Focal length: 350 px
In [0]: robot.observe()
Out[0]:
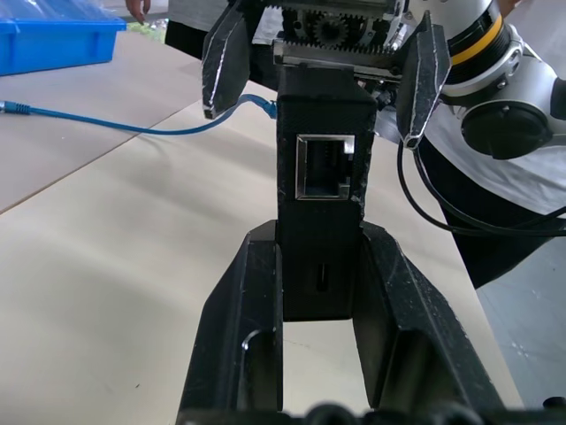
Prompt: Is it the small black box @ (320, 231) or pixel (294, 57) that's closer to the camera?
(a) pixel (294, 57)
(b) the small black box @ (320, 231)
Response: (b) the small black box @ (320, 231)

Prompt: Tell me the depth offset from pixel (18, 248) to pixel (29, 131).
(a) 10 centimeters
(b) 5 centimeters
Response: (a) 10 centimeters

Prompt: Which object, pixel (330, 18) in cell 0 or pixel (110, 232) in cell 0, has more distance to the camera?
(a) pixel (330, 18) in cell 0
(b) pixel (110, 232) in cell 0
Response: (b) pixel (110, 232) in cell 0

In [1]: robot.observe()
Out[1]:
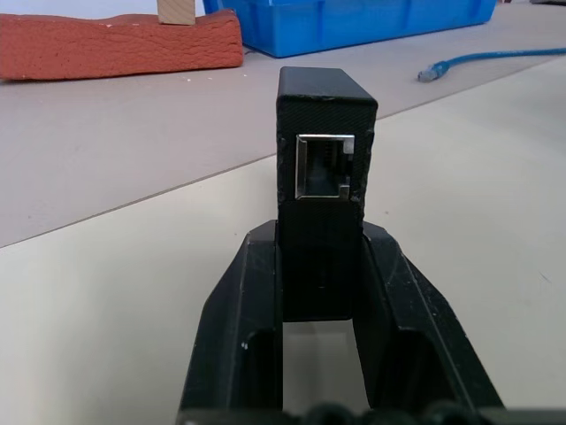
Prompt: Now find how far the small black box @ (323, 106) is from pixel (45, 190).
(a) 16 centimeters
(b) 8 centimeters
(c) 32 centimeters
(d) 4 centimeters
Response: (a) 16 centimeters

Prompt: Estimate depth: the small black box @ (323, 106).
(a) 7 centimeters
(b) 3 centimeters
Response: (a) 7 centimeters

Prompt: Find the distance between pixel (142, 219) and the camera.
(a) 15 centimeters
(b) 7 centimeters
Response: (a) 15 centimeters

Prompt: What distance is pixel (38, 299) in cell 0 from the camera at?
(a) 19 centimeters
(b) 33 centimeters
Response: (a) 19 centimeters

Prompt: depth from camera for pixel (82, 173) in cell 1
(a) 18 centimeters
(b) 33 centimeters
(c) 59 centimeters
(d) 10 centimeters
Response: (a) 18 centimeters

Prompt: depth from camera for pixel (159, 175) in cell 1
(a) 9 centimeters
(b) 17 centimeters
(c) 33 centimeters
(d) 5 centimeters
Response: (b) 17 centimeters

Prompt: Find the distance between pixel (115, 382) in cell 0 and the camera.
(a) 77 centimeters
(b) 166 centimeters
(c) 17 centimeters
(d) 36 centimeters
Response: (c) 17 centimeters

